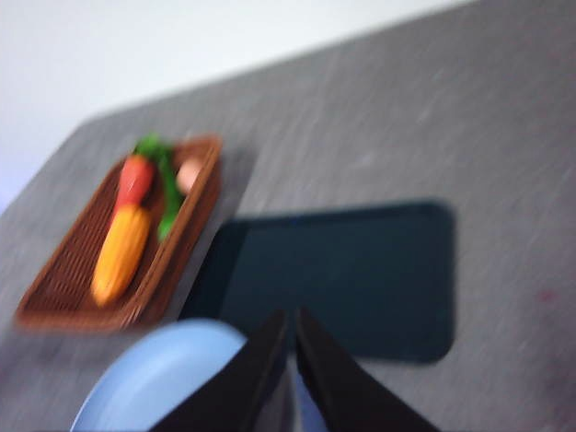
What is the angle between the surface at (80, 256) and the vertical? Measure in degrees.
18
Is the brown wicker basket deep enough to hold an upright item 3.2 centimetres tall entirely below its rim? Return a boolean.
True
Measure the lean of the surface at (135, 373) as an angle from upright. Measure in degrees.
38
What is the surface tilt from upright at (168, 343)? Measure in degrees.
31
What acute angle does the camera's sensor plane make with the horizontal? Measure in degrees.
50
